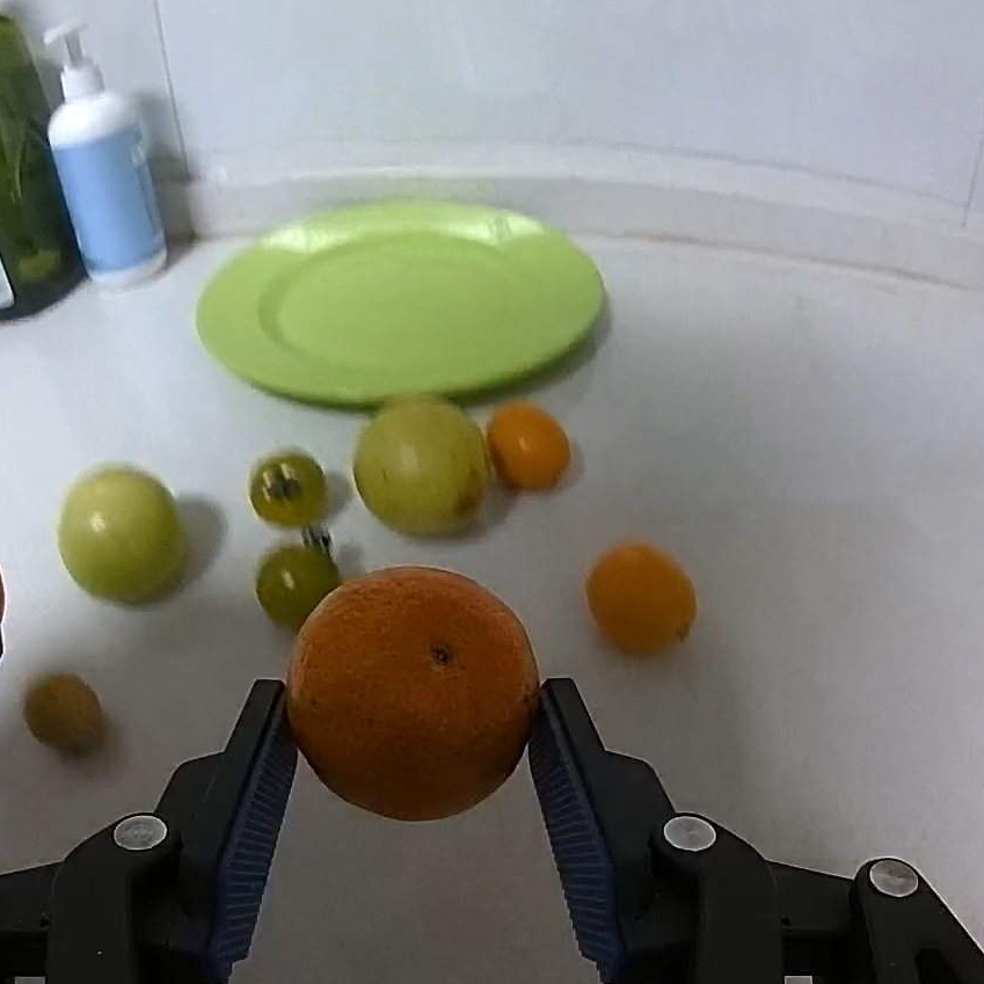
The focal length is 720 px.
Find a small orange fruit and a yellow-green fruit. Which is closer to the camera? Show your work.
Small orange fruit: at (529, 444), depth: about 27.1 cm
Yellow-green fruit: at (421, 464), depth: about 24.3 cm
Compare the depths: 24.3 < 27.1
Answer: yellow-green fruit
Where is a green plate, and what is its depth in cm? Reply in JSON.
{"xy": [402, 299], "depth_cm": 39.4}
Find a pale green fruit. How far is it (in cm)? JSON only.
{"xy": [121, 530], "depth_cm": 23.3}
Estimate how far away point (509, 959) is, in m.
0.161
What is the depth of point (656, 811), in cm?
8.0
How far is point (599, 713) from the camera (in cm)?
21.4
